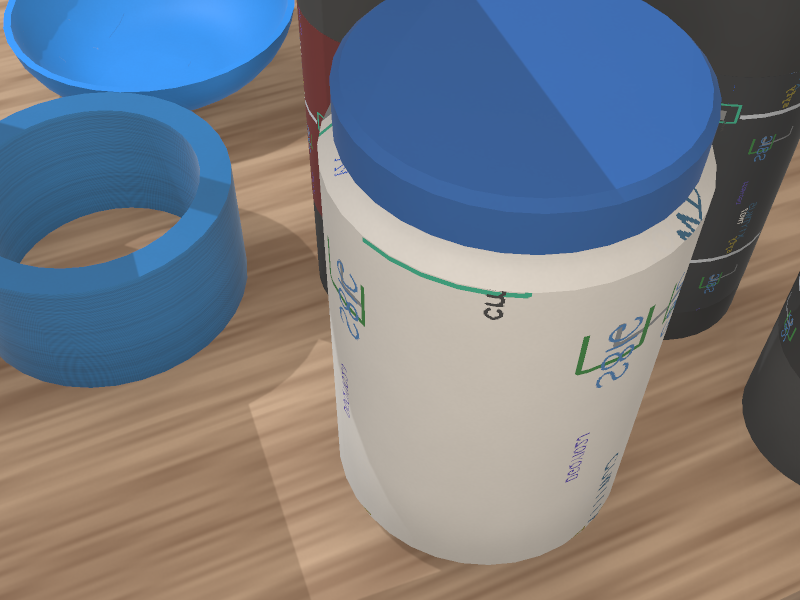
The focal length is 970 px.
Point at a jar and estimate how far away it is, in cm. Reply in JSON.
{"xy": [505, 255], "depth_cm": 18.9}
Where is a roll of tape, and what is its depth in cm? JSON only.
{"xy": [138, 290], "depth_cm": 29.8}
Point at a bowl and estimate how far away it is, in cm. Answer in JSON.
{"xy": [147, 45], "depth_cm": 44.5}
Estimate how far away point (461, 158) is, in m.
0.18
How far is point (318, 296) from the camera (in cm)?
35.3
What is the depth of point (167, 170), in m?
0.36
